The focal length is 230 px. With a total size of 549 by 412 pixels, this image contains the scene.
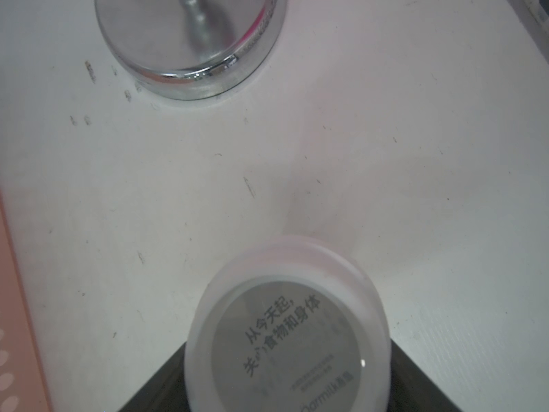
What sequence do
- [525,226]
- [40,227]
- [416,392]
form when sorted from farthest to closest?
[40,227]
[525,226]
[416,392]

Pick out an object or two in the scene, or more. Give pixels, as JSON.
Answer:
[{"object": "chrome glass stand", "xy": [189, 54]}]

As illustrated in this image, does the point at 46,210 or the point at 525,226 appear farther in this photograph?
the point at 46,210

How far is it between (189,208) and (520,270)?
22.8 cm

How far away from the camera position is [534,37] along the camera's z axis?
16.9cm

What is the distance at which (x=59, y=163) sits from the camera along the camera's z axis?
7.29 inches

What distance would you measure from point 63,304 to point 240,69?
0.213m

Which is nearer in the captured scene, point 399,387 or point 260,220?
point 399,387

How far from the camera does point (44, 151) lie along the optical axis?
0.188m

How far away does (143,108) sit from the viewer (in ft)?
0.609

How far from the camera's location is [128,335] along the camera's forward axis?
0.538 ft

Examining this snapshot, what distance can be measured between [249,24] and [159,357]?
0.229 m

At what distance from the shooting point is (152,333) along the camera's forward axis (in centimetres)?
16.3

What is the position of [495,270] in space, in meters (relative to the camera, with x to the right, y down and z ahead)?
(0.145, 0.040, 0.152)

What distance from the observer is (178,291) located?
0.542ft

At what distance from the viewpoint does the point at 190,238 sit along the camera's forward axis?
0.170 meters

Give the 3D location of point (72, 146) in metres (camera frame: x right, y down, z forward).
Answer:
(-0.164, -0.045, 0.186)

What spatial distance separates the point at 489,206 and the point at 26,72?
0.374 meters
